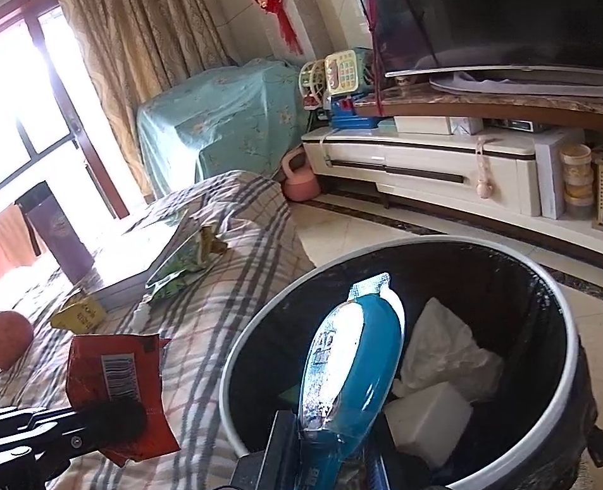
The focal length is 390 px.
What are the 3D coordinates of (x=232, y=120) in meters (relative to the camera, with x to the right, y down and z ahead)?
(-0.334, -0.614, 1.813)

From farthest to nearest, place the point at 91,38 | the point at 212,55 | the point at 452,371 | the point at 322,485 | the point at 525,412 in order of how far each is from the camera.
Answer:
the point at 212,55, the point at 91,38, the point at 452,371, the point at 525,412, the point at 322,485

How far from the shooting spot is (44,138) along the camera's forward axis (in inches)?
127.45

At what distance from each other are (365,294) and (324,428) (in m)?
0.05

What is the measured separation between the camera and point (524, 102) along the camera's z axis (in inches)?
32.92

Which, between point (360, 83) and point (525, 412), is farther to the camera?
point (360, 83)

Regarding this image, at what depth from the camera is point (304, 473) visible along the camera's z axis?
0.313ft

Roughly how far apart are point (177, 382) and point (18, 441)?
0.573 ft

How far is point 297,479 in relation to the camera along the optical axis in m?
0.10

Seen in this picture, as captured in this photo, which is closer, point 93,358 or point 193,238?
point 93,358

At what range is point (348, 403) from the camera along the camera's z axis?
0.316 feet

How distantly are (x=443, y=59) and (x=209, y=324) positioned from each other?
4.256ft

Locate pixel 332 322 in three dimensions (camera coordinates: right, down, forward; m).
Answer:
(0.010, 0.025, 0.126)

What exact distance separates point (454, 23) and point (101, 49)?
210.1cm

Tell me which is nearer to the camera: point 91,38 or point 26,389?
point 26,389

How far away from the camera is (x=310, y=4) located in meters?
1.74

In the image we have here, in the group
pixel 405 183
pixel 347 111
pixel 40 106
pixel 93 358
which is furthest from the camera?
pixel 40 106

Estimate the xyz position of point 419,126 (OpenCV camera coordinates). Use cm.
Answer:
(38.5, -41.5, 123.8)

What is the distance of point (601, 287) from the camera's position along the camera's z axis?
0.77 metres

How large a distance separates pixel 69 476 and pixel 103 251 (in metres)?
0.52

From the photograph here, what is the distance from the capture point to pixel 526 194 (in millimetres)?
939

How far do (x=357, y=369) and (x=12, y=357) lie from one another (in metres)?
0.58

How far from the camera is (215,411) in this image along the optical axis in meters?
0.22
